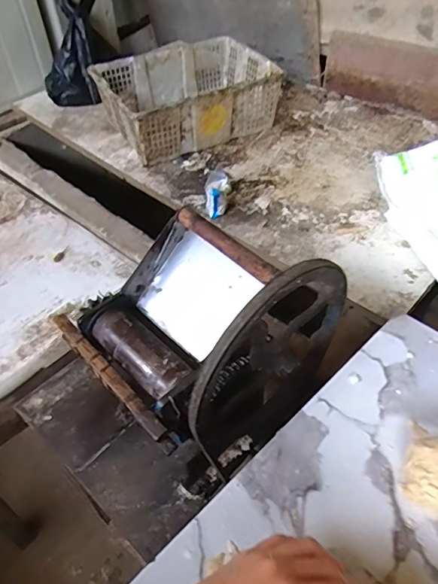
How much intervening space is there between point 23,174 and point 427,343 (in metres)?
1.188

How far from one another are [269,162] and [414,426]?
913mm

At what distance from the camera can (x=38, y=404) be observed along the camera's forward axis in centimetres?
76.6

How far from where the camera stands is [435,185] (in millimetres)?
931

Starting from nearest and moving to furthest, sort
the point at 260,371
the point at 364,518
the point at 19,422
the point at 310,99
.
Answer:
the point at 364,518 < the point at 260,371 < the point at 19,422 < the point at 310,99

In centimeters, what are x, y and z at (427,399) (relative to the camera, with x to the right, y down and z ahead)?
(22.9, 11.8, 49.3)

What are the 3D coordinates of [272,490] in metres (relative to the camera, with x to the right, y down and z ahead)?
(0.052, 0.192, 0.435)

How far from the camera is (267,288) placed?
440 mm

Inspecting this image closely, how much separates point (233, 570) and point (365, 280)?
27.57 inches

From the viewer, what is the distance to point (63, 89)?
1461 mm

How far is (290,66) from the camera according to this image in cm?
160.5

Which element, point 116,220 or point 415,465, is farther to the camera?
point 116,220

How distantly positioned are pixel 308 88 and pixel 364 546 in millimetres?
1470

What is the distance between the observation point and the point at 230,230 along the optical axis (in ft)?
3.433

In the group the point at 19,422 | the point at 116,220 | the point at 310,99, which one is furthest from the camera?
the point at 310,99

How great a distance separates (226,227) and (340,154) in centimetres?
44.3

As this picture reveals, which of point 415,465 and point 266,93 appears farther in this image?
point 266,93

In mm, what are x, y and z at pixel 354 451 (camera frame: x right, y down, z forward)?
(138, 163, 458)

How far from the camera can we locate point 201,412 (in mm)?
460

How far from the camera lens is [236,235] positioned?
1.039 m

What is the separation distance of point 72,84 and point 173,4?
22.98 inches

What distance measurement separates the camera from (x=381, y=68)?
1.400 m

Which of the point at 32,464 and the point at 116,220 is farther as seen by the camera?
the point at 32,464
